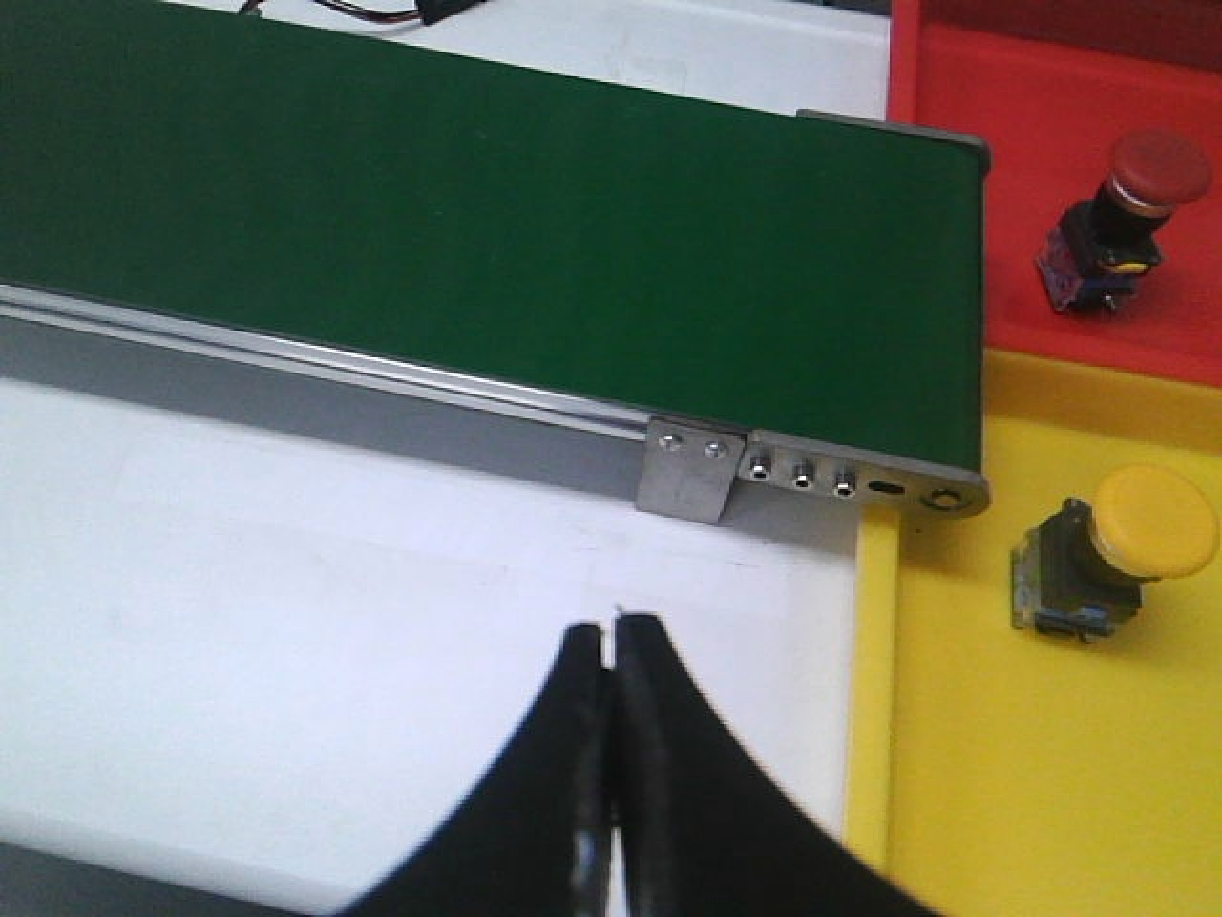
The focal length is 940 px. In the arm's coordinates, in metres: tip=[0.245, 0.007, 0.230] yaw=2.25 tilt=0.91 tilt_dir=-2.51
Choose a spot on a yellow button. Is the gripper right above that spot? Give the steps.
Yellow button: pixel (1117, 547)
Where the gripper would land: (592, 895)
Gap right in the picture ≈ 0.160 m
Gap up in the picture ≈ 0.088 m
Picture right, in the arm's axes = (cos(yaw), sin(yaw)) = (cos(2.25), sin(2.25)) = (-0.628, 0.778)
Picture up, in the arm's axes = (-sin(yaw), cos(yaw)) = (-0.778, -0.628)
Move = gap right × picture right + gap up × picture up = 0.160 × (-0.628, 0.778) + 0.088 × (-0.778, -0.628) = (-0.169, 0.069) m
Goal = tip + move = (0.245, 0.007) + (-0.169, 0.069) = (0.076, 0.076) m
Length of the move = √((-0.169)² + 0.069²) = 0.183 m
Lined up (within 0.02 m)? 0.183 ≥ 0.02, so no
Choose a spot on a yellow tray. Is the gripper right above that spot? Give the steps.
Yellow tray: pixel (1032, 767)
Where the gripper would land: (592, 895)
Gap right in the picture ≈ 0.152 m
Gap up in the picture ≈ 0.039 m
Picture right, in the arm's axes = (cos(yaw), sin(yaw)) = (cos(2.25), sin(2.25)) = (-0.628, 0.778)
Picture up, in the arm's axes = (-sin(yaw), cos(yaw)) = (-0.778, -0.628)
Move = gap right × picture right + gap up × picture up = 0.152 × (-0.628, 0.778) + 0.039 × (-0.778, -0.628) = (-0.126, 0.094) m
Goal = tip + move = (0.245, 0.007) + (-0.126, 0.094) = (0.119, 0.101) m
Length of the move = √((-0.126)² + 0.094²) = 0.157 m
Lined up (within 0.02 m)? 0.157 ≥ 0.02, so no
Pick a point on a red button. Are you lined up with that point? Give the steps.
Red button: pixel (1127, 201)
Where the gripper would land: (592, 895)
Gap right in the picture ≈ 0.210 m
Gap up in the picture ≈ 0.239 m
Picture right, in the arm's axes = (cos(yaw), sin(yaw)) = (cos(2.25), sin(2.25)) = (-0.628, 0.778)
Picture up, in the arm's axes = (-sin(yaw), cos(yaw)) = (-0.778, -0.628)
Move = gap right × picture right + gap up × picture up = 0.210 × (-0.628, 0.778) + 0.239 × (-0.778, -0.628) = (-0.318, 0.013) m
Goal = tip + move = (0.245, 0.007) + (-0.318, 0.013) = (-0.073, 0.020) m
Length of the move = √((-0.318)² + 0.013²) = 0.318 m
Lined up (within 0.02 m)? 0.318 ≥ 0.02, so no
